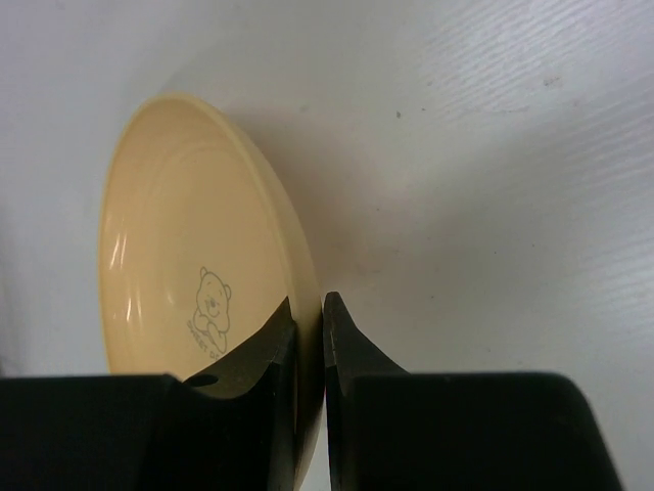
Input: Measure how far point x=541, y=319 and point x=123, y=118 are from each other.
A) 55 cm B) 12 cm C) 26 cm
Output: C) 26 cm
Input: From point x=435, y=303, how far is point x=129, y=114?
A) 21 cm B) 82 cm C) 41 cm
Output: A) 21 cm
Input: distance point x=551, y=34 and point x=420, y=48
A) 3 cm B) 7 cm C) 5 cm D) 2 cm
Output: C) 5 cm
